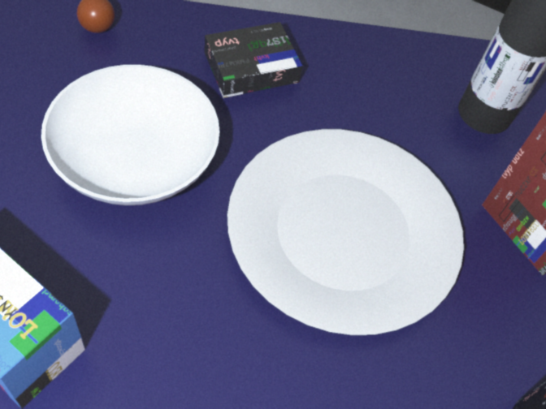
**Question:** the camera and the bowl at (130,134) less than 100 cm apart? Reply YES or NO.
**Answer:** YES.

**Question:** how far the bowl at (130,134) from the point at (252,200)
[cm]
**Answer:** 14.5 cm.

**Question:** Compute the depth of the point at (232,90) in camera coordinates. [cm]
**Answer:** 71.4 cm.

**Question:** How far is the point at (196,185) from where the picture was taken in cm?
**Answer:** 65.6 cm.

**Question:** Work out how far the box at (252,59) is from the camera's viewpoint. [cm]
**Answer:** 71.7 cm.

